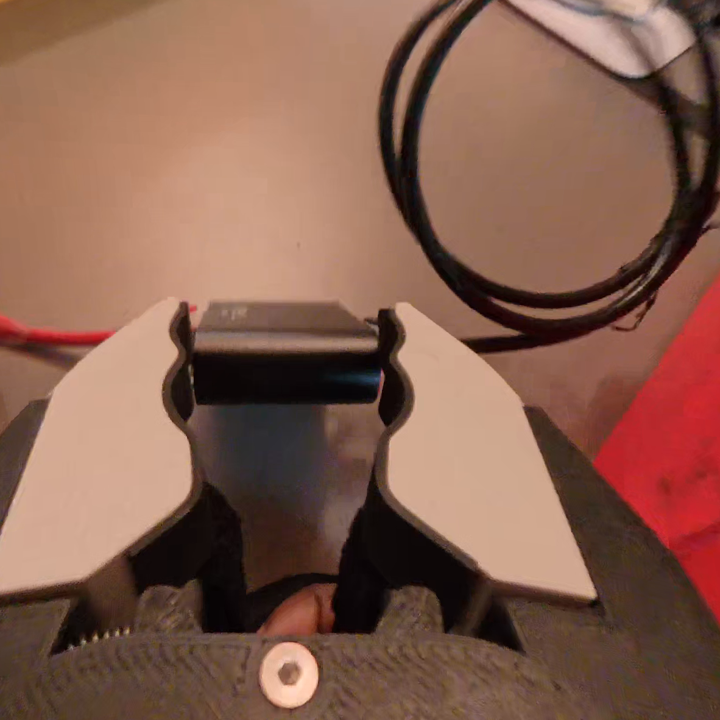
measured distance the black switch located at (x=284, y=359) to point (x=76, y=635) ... 7.5 centimetres
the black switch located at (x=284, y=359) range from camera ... 12.2 centimetres
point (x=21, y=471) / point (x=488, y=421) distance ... 7.8 centimetres
